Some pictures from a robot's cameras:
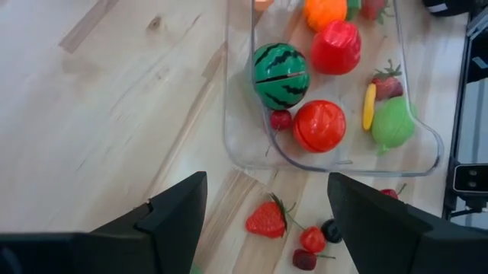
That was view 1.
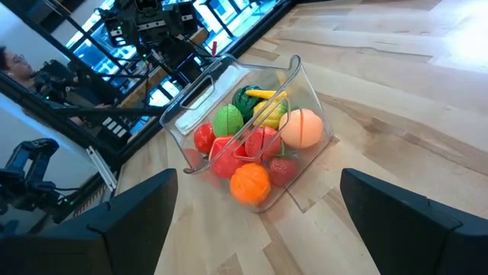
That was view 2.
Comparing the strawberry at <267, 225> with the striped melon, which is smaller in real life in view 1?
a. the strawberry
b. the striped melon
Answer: a
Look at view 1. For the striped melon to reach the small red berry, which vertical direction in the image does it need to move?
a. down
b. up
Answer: a
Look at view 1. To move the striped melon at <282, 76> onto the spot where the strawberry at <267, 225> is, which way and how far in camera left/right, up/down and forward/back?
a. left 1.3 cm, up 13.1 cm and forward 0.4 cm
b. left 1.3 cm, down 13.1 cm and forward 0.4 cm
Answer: b
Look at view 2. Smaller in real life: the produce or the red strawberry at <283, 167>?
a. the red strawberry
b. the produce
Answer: a
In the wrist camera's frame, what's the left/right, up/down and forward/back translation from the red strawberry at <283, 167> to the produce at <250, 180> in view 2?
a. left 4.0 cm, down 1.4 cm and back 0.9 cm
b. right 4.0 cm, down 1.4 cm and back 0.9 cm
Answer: a
